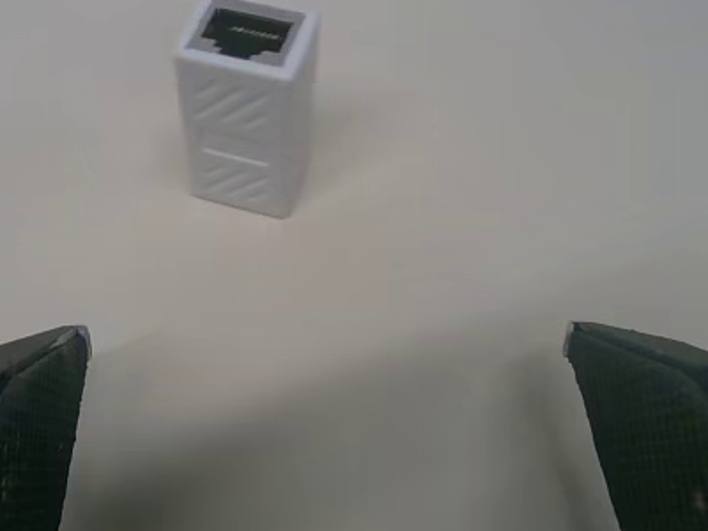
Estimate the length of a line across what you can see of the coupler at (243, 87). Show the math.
Physical size ≈ 3.6 cm
Edges: (233, 205), (251, 2)
Size in the image = sqrt((251 - 233)^2 + (205 - 2)^2) = 204 px
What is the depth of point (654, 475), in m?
0.078
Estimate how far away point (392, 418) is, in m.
0.110
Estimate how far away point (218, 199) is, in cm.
13.0
